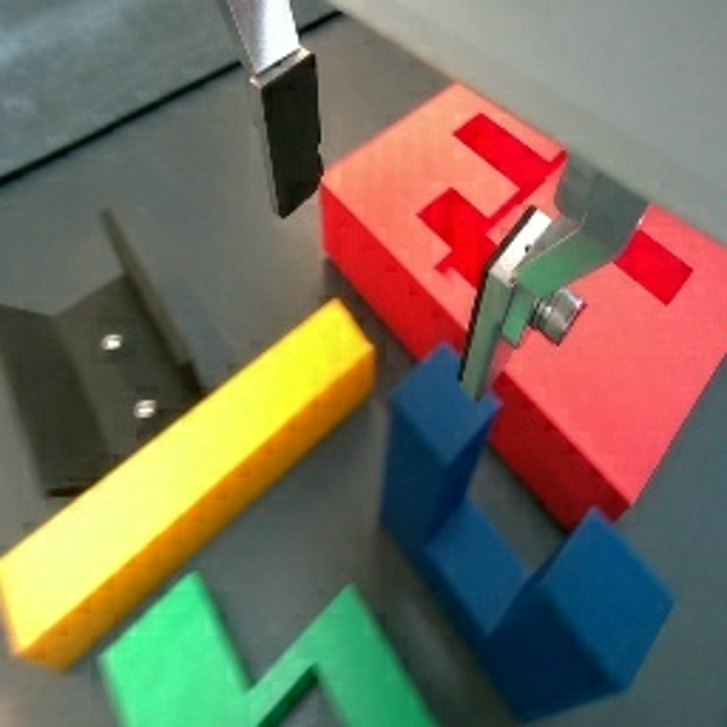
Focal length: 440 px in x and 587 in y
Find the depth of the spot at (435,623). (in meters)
0.227 meters
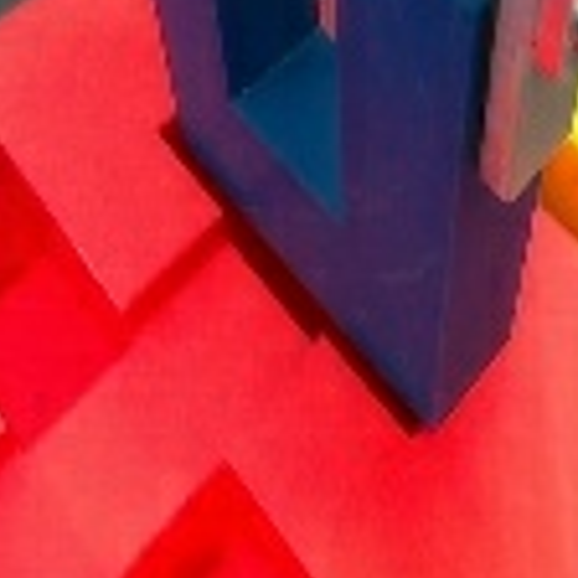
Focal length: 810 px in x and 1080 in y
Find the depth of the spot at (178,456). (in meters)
0.210 meters
